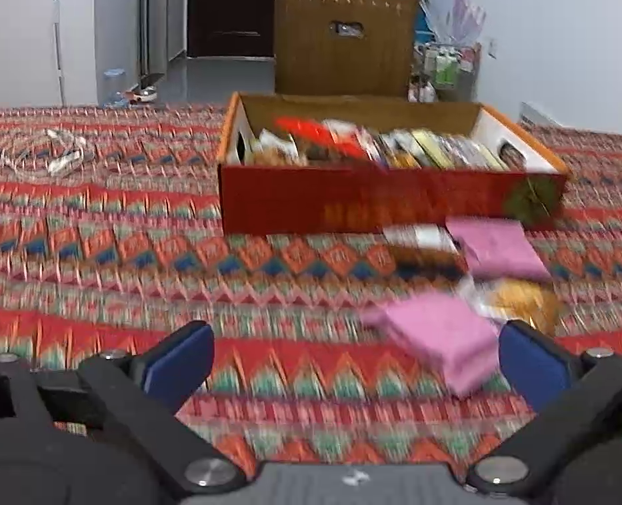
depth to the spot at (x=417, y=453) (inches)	9.9
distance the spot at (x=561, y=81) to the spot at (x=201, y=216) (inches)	52.1
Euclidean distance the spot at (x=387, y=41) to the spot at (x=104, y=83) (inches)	83.6
